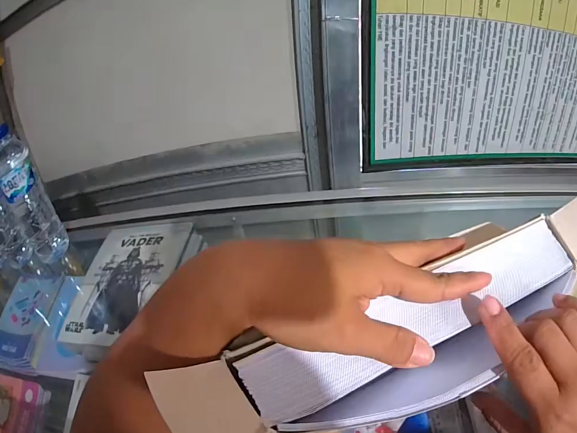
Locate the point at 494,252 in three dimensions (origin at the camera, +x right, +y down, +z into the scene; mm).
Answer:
(133, 23, 203)

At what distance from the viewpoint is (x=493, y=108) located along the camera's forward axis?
0.936m

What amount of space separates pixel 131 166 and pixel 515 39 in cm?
131.6

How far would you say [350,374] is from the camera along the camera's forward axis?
0.165m

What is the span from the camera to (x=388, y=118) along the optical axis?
3.279 feet

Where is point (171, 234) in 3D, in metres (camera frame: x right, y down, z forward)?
(-0.173, 0.022, 0.499)

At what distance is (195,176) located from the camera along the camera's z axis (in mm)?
1221

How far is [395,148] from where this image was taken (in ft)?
3.493

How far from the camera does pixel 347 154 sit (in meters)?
1.050

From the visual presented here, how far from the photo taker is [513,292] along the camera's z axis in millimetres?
188

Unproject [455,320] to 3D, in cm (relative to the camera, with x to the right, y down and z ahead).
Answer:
(9.1, 5.8, 17.7)

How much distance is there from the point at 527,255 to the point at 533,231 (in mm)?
21

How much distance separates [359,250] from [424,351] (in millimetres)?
62

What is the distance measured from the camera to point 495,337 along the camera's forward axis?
0.157 m

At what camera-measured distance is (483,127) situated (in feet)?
3.237

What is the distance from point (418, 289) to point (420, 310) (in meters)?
0.019
